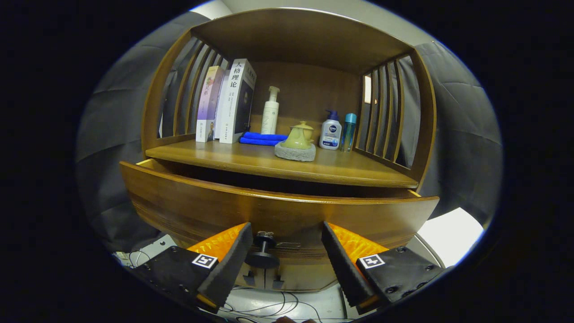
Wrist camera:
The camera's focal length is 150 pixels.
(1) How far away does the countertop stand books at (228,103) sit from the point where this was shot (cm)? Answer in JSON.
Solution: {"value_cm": 29.1}
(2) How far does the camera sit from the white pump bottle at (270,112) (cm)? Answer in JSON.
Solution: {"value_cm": 38.6}
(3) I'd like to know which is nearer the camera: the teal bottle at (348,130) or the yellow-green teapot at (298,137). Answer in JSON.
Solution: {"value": "yellow-green teapot"}
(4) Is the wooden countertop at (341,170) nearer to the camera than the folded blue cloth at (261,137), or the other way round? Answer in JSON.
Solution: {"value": "wooden countertop"}
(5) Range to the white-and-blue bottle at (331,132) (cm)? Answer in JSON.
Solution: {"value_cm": 41.9}
